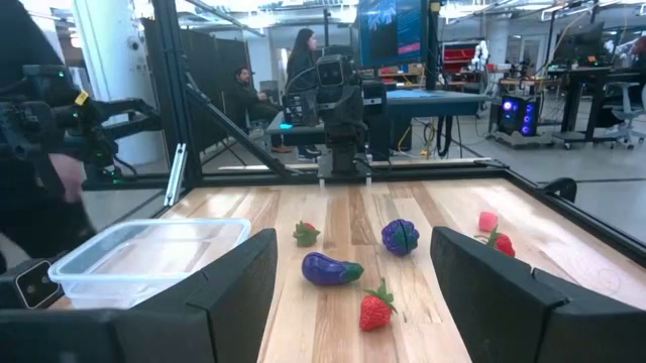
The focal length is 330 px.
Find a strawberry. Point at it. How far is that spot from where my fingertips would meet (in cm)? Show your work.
Where the fingertips would meet: at (356, 239), depth ≈ 10.9 cm
Strawberry: at (378, 308), depth ≈ 32.1 cm
Forward = object depth - fingertip depth = 32.1 - 10.9 = 21.2 cm
Right of the fingertips ≈ 4.1 cm
Down from the fingertips ≈ 10.4 cm
Distance = sqrt(forward^2 + right^2 + down^2) = sqrt(21.2^2 + 4.1^2 + 10.4^2) = 24.0 cm
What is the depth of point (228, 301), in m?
0.067
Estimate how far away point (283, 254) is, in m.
0.473
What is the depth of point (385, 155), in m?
1.117
